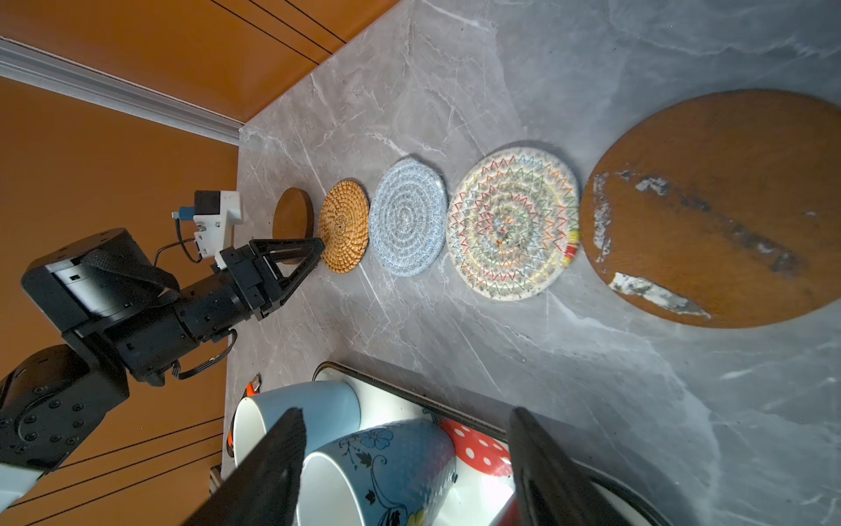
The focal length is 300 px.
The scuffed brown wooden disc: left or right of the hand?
right
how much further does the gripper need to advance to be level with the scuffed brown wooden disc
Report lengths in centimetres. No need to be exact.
7 cm
